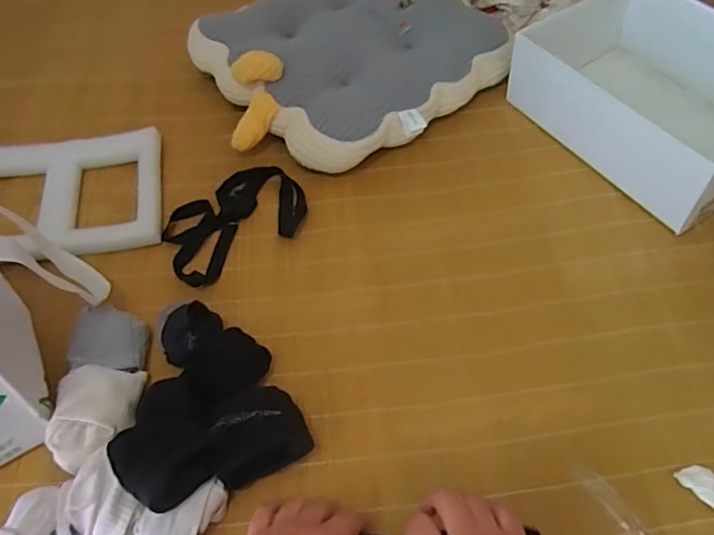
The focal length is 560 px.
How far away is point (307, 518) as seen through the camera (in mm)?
483

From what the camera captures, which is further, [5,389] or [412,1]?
[412,1]

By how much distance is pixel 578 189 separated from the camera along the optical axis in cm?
77.0

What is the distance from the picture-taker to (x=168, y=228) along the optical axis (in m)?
0.75

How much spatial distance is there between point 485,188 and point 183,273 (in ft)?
1.37

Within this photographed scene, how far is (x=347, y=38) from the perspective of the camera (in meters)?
0.89

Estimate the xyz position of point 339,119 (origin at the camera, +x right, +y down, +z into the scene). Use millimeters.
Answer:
(-24, -208, 775)

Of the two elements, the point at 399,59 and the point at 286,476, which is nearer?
the point at 286,476

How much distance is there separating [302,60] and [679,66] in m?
0.58

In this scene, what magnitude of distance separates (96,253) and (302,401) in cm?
33.5

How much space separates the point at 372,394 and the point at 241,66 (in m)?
0.51

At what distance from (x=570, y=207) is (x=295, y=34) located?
0.51 metres

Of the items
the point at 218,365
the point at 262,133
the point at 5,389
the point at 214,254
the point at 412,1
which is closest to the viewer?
the point at 5,389

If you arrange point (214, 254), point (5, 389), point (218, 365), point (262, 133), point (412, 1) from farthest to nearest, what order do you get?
point (412, 1)
point (262, 133)
point (214, 254)
point (218, 365)
point (5, 389)

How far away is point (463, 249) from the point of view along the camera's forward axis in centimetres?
71.1

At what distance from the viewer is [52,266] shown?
0.66 meters

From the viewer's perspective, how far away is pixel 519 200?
752mm

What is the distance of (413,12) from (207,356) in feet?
2.08

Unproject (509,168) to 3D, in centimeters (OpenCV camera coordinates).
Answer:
(21.6, -14.0, 78.7)

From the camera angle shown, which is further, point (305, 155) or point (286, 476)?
point (305, 155)

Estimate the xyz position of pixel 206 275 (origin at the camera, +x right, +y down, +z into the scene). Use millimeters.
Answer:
(-191, 10, 709)

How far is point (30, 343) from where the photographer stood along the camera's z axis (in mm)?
580

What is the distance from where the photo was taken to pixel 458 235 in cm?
72.4
